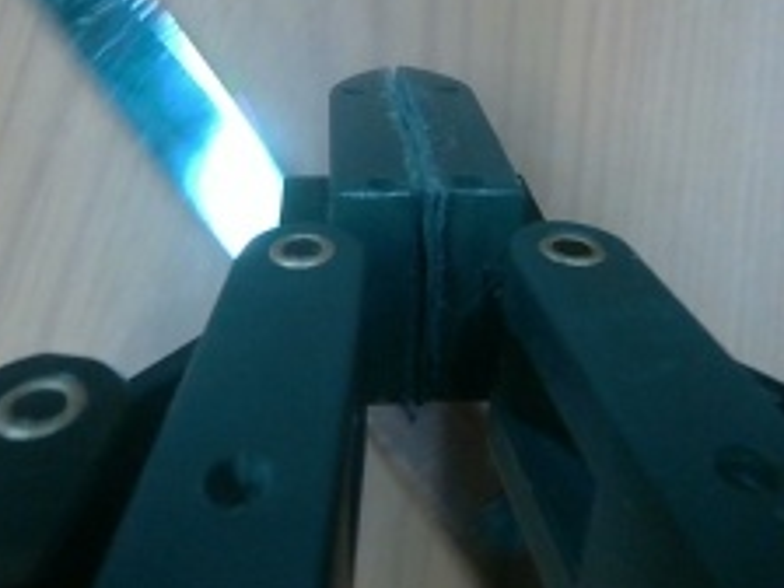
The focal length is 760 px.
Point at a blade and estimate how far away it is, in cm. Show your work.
Position in the image: (117, 36)
Opposite edges: (92, 69), (169, 13)
Apparent size = sqrt((169 - 92)**2 + (69 - 13)**2) = 95 px
Real size ~ 1.6 cm
Depth = focal length * real size / apparent size = 760 * 1.6 / 95 = 12.8 cm
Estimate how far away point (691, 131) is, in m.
0.103
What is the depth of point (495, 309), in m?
0.086
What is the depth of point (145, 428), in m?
0.065
